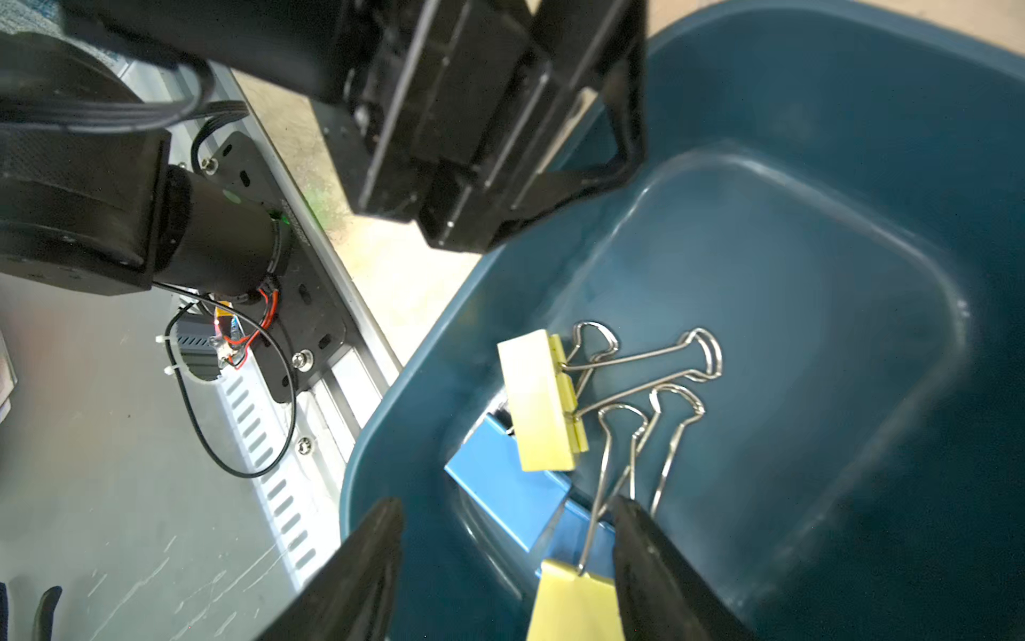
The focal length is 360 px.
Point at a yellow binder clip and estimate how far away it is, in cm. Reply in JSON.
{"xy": [541, 411], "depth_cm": 14.5}
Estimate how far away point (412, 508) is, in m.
0.170
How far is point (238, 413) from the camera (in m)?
0.254
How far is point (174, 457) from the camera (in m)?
0.269
